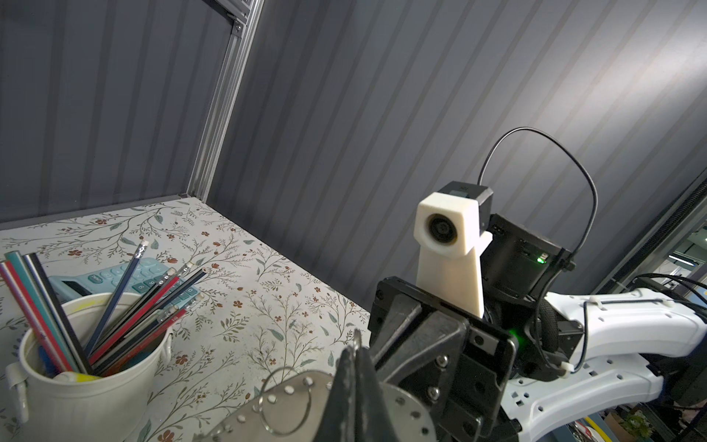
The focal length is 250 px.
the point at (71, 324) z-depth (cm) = 24
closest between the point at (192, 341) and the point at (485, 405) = point at (485, 405)
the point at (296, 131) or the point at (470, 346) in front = point at (470, 346)
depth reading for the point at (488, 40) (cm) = 51
